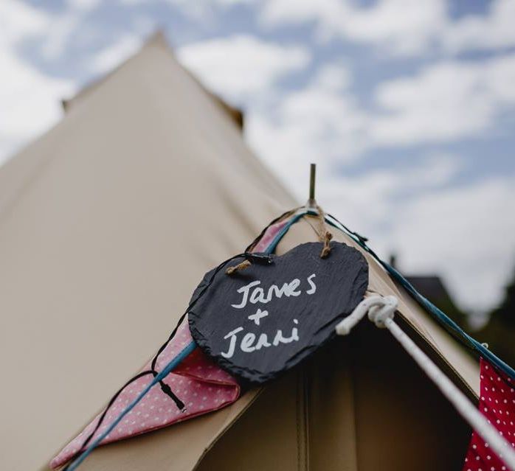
The distance from the rope knot located at [383, 311] to the slate heart sign located at [277, 308] is 8.4 cm.
The slate heart sign located at [277, 308] sits 63.6 cm from the camera.
Seen from the camera, of the rope knot located at [383, 311] and the spot at [68, 371] the further one is the spot at [68, 371].
Between the spot at [347, 299] and the spot at [139, 255], the greater distance from the camera belongs to the spot at [139, 255].
In camera coordinates, the spot at [191, 388] has a depth of 64.8 cm.
